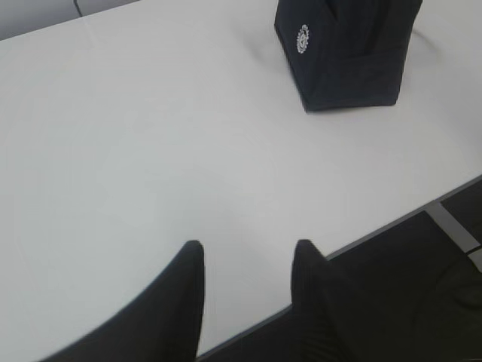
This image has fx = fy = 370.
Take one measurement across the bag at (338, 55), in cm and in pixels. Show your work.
Real size ≈ 15.4 cm
Edges: (286, 55), (405, 55)
Size in pixels = 405 − 286 = 119 px
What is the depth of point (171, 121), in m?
0.465
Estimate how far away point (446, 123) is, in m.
0.454
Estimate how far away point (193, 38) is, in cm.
56.8
